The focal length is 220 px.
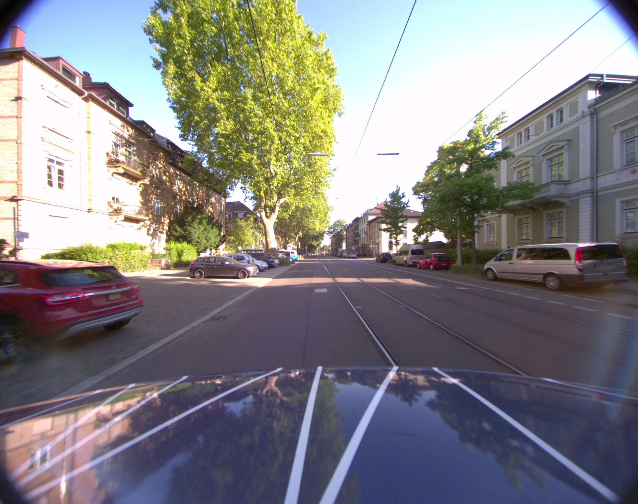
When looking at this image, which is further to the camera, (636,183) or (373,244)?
(373,244)

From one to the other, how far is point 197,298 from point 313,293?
14.8 ft

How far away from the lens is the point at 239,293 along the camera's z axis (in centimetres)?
986

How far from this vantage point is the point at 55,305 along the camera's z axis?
11.1 ft

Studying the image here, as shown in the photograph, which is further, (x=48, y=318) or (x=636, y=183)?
(x=636, y=183)

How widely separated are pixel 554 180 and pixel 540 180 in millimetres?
806

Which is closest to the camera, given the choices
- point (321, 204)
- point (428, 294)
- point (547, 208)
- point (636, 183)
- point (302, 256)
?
point (428, 294)

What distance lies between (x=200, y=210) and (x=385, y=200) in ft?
75.5

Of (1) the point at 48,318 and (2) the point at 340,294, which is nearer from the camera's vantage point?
(1) the point at 48,318

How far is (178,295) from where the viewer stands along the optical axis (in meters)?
9.27

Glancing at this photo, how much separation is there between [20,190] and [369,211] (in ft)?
231

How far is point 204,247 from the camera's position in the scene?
84.2ft

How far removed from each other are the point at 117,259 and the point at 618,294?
25.4 m

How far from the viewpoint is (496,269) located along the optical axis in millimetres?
11887

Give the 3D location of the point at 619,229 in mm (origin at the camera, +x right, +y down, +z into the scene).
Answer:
(16311, -1378, 12218)

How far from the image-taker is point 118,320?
4118mm

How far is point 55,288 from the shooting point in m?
3.53

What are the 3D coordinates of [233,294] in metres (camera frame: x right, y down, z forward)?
(-3.78, 1.73, 9.79)

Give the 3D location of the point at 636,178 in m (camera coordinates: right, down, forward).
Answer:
(16.23, -3.90, 11.51)

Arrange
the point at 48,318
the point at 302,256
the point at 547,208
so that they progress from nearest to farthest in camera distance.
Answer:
the point at 48,318 < the point at 547,208 < the point at 302,256

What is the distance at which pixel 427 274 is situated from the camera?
16840 mm

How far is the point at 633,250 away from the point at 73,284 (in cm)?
2002

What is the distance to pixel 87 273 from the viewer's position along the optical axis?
4.18 m
